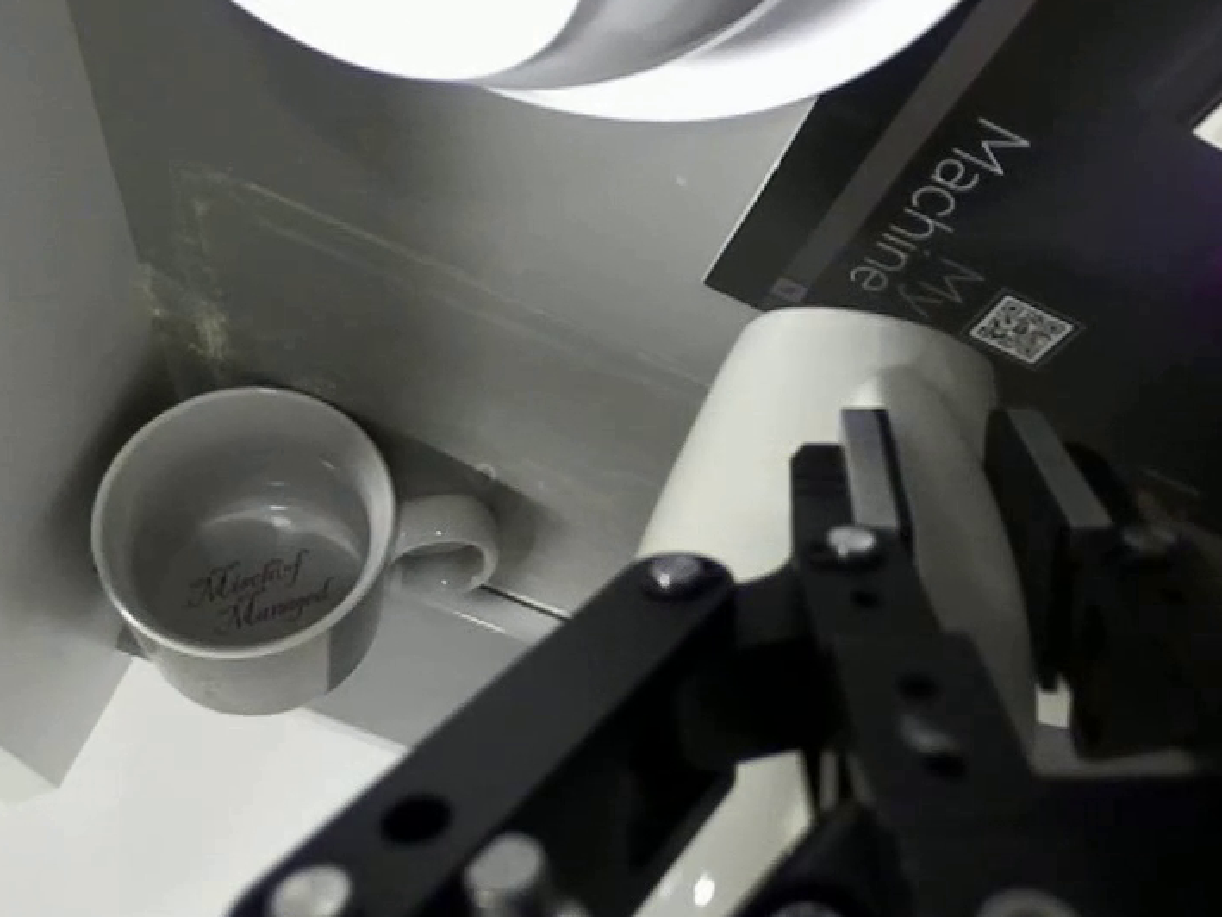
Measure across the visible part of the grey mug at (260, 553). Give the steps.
Physical span ~ 11.2 cm
Opposite edges: (170, 409), (339, 680)
Apparent span = sqrt((339 - 170)**2 + (680 - 409)**2) = 319 px
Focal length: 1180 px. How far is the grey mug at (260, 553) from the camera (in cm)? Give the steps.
Depth = focal length * physical span / apparent span = 1180 * 11.2 / 319 = 41.4 cm
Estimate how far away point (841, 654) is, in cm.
10.2
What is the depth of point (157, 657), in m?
0.372
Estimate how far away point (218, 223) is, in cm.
31.5
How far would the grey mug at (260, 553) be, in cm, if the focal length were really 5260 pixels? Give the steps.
Depth = focal length * physical span / apparent span = 5260 * 11.2 / 319 = 184.7 cm
